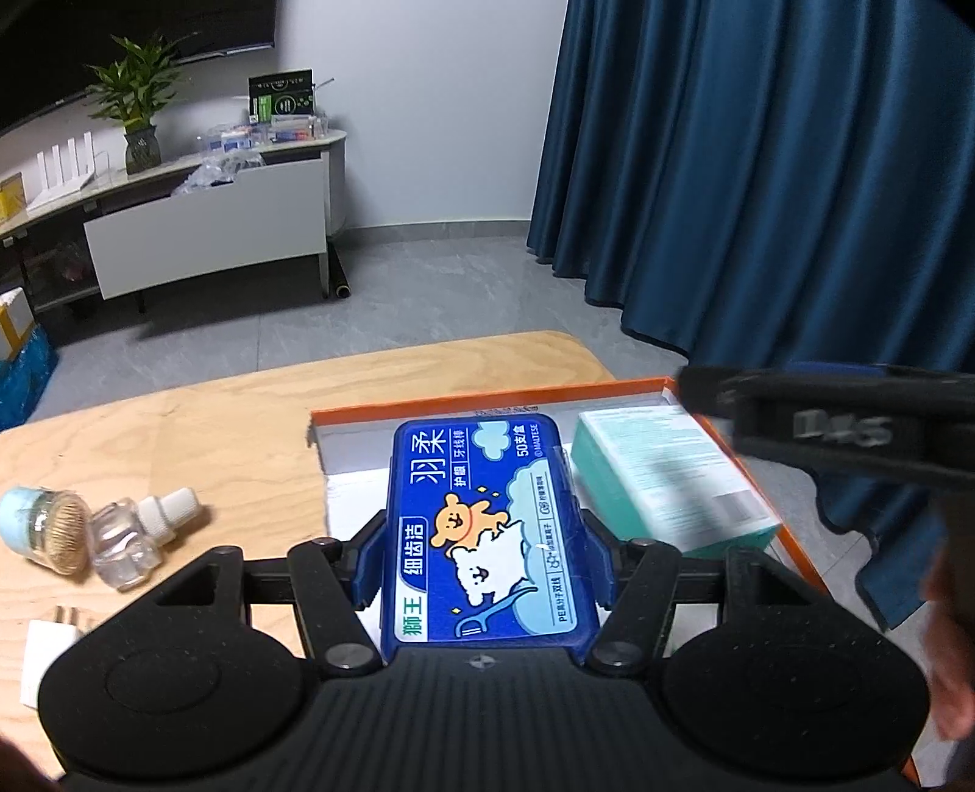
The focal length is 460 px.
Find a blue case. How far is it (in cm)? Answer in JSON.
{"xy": [485, 532], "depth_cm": 11.9}
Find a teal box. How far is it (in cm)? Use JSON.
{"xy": [655, 477], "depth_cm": 19.1}
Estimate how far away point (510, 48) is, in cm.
110.3
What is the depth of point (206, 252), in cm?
82.0
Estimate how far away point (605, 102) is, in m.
1.00
